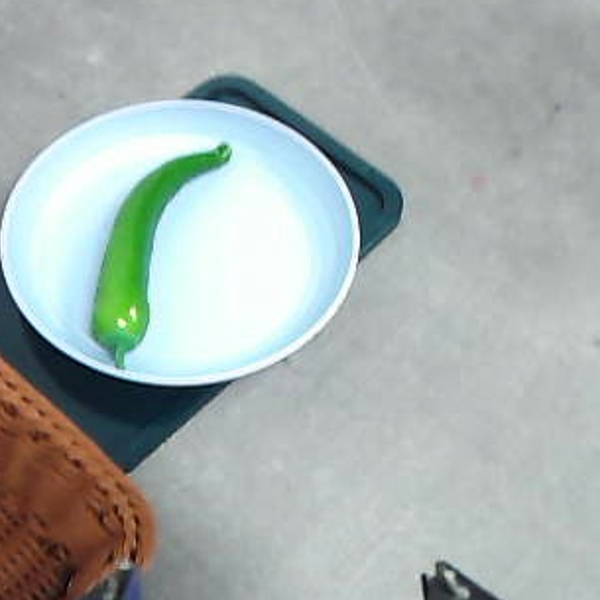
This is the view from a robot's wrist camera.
Tell me how far into the scene the pepper at 120,309 sits, measured from the camera. Tell me briefly. Around 18.8 in.
Can I get the width of the plate? Tell me briefly. Roughly 8.0 in.
Give me the range from the camera to the plate. Tell me briefly. 21.0 in or so.
